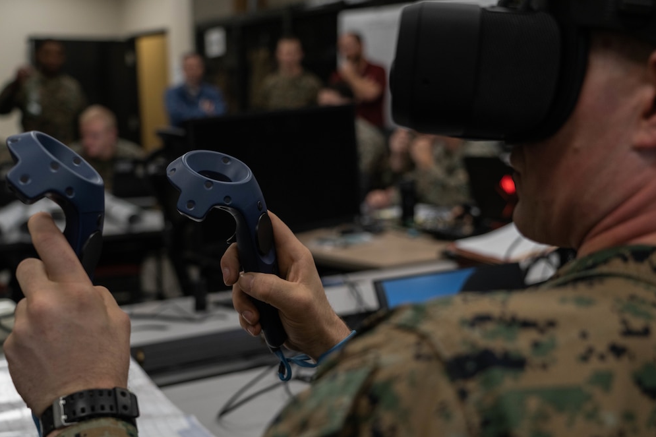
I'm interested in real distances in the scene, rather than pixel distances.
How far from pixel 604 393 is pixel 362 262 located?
188 centimetres

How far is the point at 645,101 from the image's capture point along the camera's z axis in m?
0.45

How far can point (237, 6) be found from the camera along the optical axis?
739 cm

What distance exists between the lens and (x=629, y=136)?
1.53 feet

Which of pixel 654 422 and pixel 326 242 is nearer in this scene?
pixel 654 422

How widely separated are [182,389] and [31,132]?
2.47 feet

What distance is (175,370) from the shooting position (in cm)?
128

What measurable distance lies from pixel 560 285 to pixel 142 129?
9137 millimetres

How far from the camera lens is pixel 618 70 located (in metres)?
0.46

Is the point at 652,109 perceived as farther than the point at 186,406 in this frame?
No

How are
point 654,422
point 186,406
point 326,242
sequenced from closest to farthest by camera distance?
point 654,422 < point 186,406 < point 326,242

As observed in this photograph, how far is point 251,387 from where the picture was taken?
1.22 metres

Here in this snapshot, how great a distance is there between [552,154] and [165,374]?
3.09 ft

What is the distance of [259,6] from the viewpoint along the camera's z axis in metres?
7.21

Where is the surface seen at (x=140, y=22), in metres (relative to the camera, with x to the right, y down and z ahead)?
(-2.27, -2.37, 8.52)

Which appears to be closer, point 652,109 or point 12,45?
point 652,109

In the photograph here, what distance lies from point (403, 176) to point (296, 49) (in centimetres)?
228

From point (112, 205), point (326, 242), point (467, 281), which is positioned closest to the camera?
point (467, 281)

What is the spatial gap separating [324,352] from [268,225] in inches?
6.8

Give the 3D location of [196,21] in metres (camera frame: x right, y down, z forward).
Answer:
(-1.42, -2.13, 7.65)

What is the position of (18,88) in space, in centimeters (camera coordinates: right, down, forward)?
(-274, -115, 624)

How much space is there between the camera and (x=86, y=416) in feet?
1.65

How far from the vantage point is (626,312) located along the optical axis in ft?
1.36
